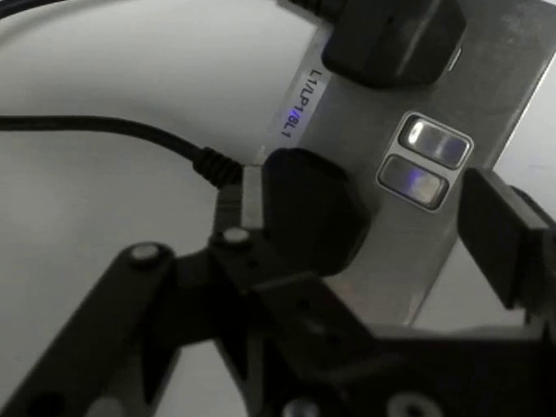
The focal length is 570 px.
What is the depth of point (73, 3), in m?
0.278
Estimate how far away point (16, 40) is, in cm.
28.8
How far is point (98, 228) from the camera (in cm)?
27.0
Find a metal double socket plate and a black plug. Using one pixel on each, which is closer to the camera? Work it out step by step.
Metal double socket plate: pixel (342, 120), depth ≈ 23.2 cm
Black plug: pixel (390, 50), depth ≈ 20.3 cm
Compare the depths: 20.3 < 23.2
Closer: black plug
